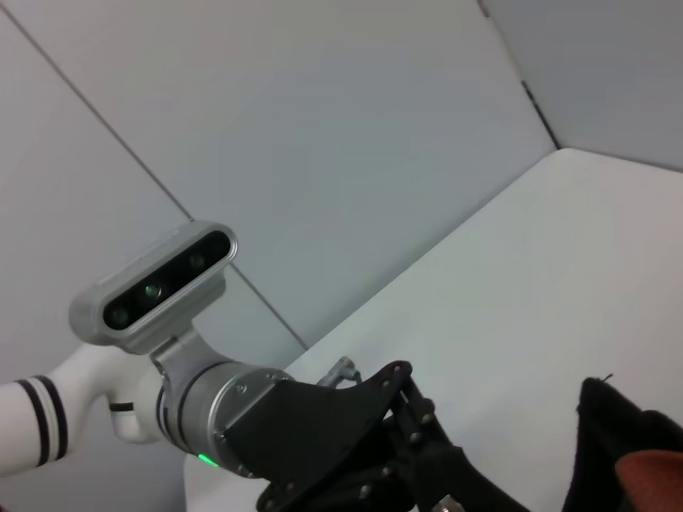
Work out which of the spot at <495, 456> and the spot at <283, 54> is closer to the camera. Tell me briefly.
Answer:
The spot at <495, 456>, by the look of it.
the depth at the spot at <344, 233> in cm? Tell me briefly.
Answer:
Close to 77.1 cm.
What's the camera depth reading for the spot at <225, 133> in cm? Tell me briefly.
Answer:
69.5 cm or so.
Taking depth into account, what's the distance between the spot at <495, 456> and the spot at <344, 233> in cm? Tell me briefly.
Answer:
It's about 35.4 cm.
